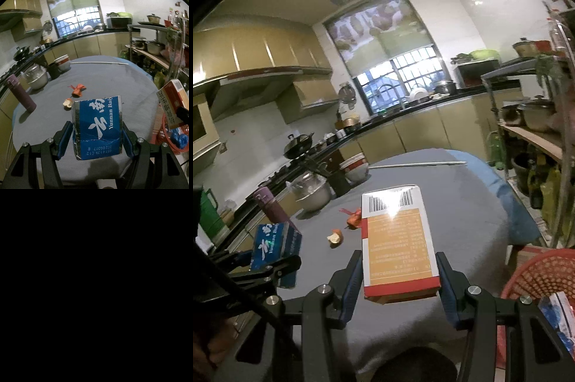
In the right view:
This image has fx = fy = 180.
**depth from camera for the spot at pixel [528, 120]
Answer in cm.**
Approx. 56.0 centimeters.

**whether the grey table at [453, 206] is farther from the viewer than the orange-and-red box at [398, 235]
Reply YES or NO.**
YES.

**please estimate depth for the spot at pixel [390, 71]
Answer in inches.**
Approx. 79.8 inches.

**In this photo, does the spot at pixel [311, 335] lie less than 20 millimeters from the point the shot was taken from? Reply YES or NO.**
NO.

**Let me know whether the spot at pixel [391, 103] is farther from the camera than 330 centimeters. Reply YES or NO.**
NO.

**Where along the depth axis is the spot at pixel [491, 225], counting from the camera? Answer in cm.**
Approx. 27.1 centimeters.

